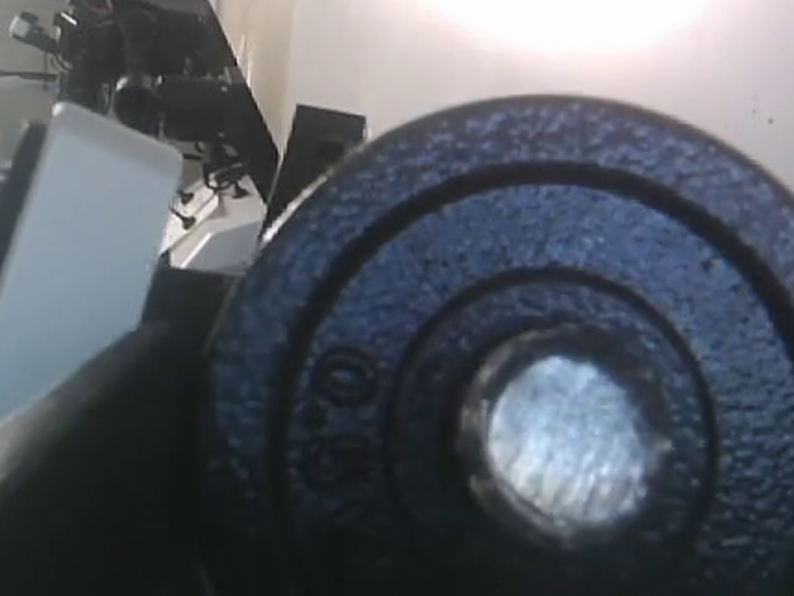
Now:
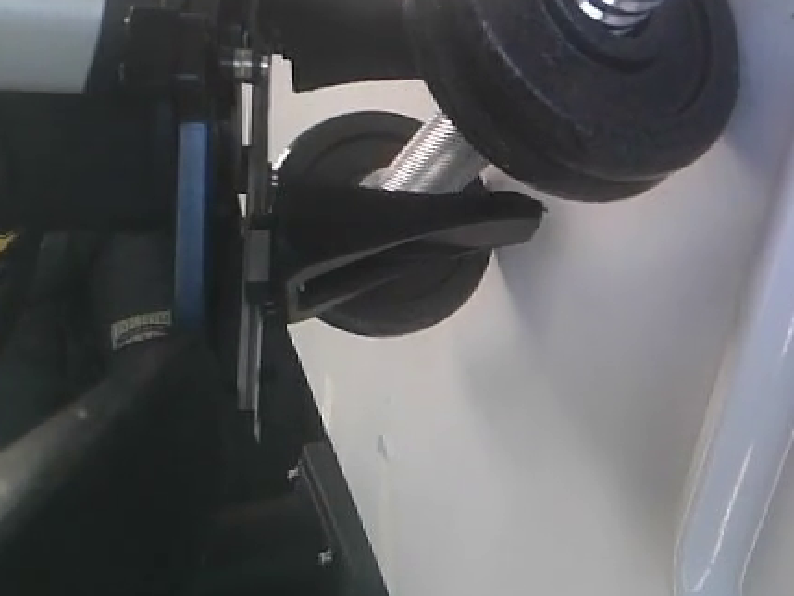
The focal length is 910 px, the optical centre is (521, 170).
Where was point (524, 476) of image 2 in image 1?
out of view
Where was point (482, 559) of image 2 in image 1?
out of view
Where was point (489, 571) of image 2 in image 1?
out of view
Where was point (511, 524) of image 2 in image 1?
out of view
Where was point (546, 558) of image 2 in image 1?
out of view
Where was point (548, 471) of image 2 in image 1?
out of view
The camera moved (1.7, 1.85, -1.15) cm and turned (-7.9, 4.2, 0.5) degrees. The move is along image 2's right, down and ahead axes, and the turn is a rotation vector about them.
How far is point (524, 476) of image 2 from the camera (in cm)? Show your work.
In image 1: out of view, so can't triangulate
Depth ≈ 35.8 cm
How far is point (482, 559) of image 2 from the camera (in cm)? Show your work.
In image 1: out of view, so can't triangulate
Depth ≈ 38.7 cm
